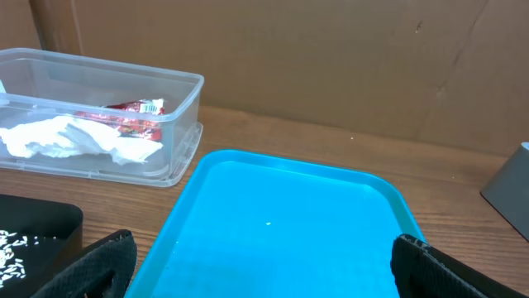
Operator: Along the approach vector, what's the offset from the TCP to the tray at [283, 227]? A rough figure will do.
Robot: 7 inches
Operator: Which way is the red snack wrapper, left or right of the gripper jaws?
Robot: left
Operator: What lateral offset separates the tray at [283, 227] from the gripper's fingertips? A rough figure will do.
Robot: 1 inch right
